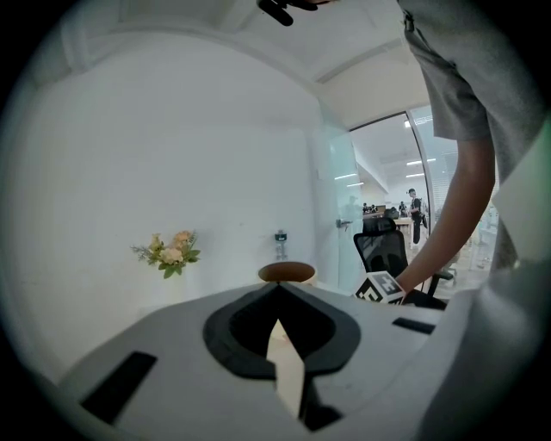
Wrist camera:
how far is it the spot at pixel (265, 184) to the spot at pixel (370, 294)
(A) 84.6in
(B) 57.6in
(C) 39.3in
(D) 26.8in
D
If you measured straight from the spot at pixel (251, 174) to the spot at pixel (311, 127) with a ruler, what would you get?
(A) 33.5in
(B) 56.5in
A
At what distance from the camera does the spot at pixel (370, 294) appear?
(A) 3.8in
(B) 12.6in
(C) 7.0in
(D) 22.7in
C
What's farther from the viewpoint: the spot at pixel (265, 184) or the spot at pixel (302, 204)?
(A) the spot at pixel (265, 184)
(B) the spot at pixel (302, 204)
B
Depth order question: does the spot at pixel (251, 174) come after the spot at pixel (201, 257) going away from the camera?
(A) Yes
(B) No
A
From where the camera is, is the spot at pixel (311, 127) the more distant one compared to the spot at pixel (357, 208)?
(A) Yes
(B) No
B
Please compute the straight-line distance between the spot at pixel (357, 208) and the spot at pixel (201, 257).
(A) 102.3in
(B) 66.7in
B
